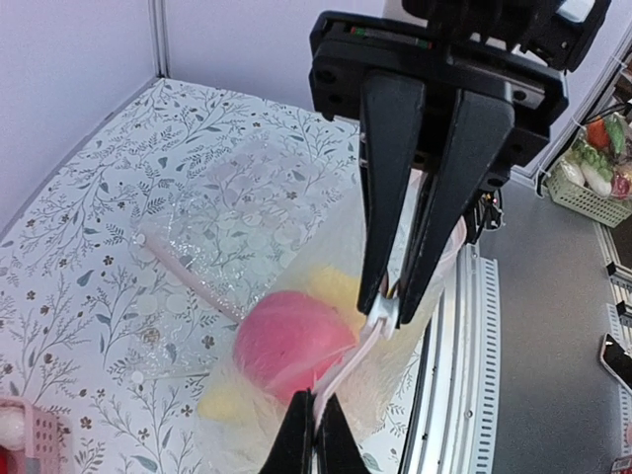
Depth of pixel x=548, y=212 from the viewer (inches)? 26.3 in
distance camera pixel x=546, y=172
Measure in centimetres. 70.5 cm
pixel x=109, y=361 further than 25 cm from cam yes
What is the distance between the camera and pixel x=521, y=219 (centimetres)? 63.4 cm
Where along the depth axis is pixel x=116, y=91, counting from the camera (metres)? 0.644 m
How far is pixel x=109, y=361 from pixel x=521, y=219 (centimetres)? 78.9 cm
